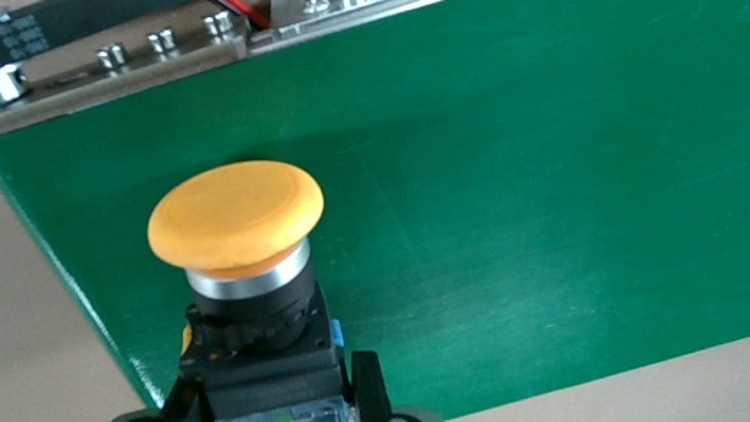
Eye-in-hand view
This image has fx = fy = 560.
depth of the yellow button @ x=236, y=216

121 millimeters

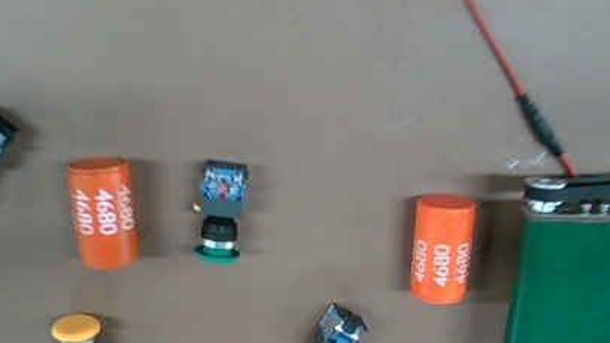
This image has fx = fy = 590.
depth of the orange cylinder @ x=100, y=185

436 millimeters

